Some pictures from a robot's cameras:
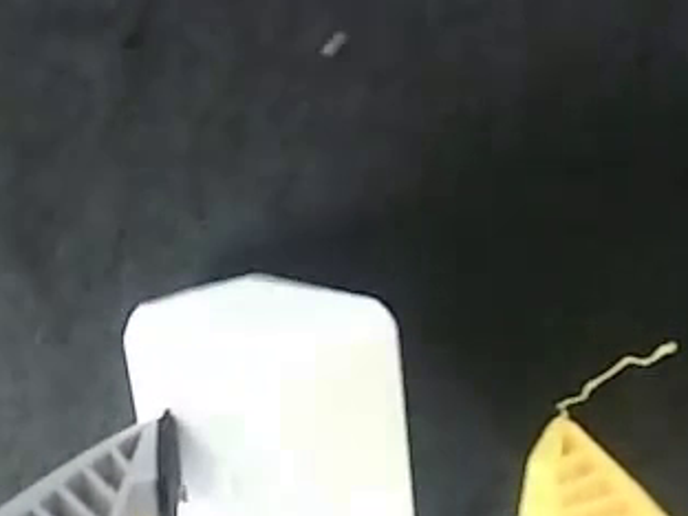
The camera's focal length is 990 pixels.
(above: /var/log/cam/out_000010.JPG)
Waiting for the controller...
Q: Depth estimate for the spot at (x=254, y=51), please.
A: 13.4 cm
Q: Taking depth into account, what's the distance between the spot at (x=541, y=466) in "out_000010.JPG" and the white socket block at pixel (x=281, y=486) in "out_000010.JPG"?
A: 3.2 cm
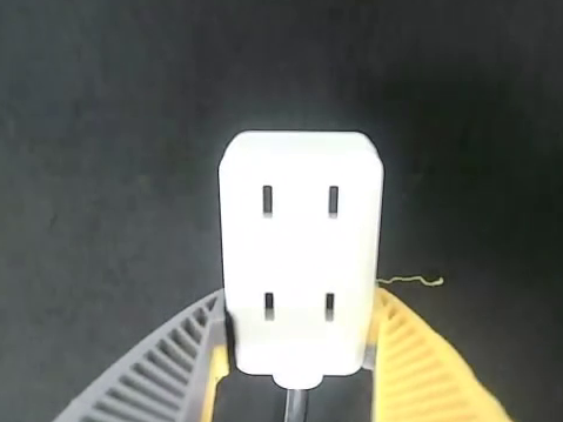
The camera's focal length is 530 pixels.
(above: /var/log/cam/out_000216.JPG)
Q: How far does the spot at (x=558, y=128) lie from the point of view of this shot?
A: 14.8 cm
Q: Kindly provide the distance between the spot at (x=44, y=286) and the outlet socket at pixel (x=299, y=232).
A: 13.7 cm
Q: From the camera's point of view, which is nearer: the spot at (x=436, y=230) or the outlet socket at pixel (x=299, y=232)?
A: the outlet socket at pixel (x=299, y=232)
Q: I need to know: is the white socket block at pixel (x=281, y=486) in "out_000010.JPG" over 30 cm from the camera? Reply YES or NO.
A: NO
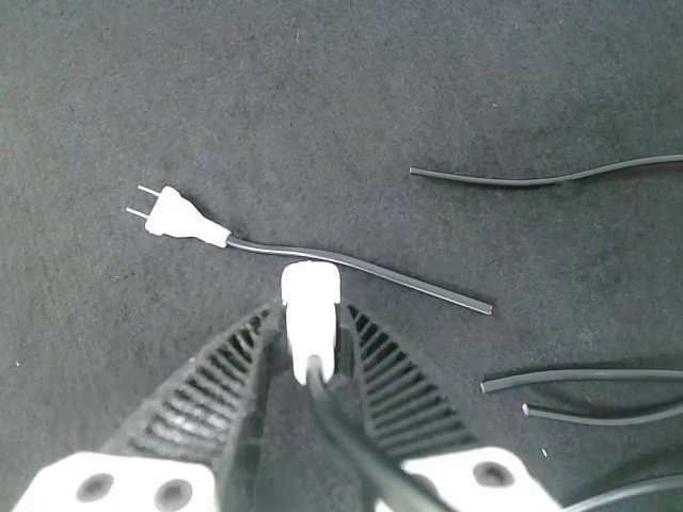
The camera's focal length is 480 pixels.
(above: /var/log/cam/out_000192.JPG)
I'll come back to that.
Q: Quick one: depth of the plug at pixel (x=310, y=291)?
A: 12.9 cm
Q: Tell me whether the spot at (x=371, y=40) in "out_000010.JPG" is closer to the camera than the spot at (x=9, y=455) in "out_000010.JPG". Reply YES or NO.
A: YES
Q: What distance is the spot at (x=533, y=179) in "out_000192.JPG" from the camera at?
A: 21.0 cm
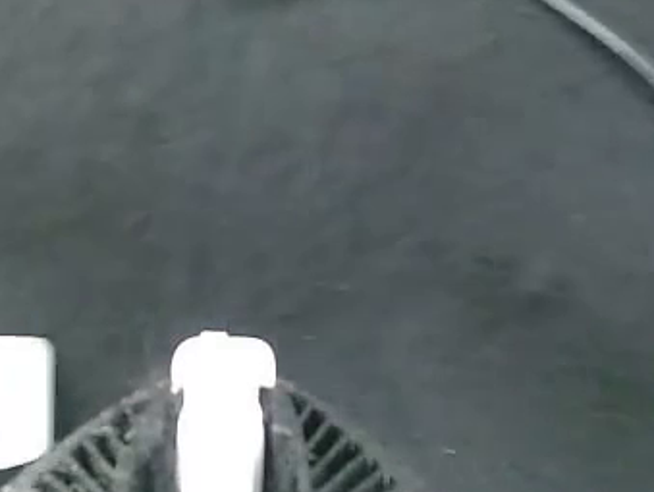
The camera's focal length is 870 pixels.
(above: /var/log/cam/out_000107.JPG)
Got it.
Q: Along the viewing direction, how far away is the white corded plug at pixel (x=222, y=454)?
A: 11.8 cm
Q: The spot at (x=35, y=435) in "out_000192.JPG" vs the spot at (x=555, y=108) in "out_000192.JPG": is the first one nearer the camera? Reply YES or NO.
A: NO
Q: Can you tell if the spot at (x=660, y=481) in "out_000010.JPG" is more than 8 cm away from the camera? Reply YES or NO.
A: YES
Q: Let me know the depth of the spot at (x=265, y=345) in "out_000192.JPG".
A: 11.3 cm
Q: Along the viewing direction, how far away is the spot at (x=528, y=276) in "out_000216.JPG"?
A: 15.5 cm
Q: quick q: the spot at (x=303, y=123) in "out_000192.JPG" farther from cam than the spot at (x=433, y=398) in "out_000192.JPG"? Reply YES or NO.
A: YES
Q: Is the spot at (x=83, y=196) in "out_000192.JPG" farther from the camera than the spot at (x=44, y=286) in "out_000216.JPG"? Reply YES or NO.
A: YES
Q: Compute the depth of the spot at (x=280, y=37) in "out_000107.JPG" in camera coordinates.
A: 21.5 cm
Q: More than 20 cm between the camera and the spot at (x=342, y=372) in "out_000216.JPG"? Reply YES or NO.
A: NO
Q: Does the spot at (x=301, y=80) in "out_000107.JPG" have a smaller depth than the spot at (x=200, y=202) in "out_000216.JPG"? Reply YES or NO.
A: NO
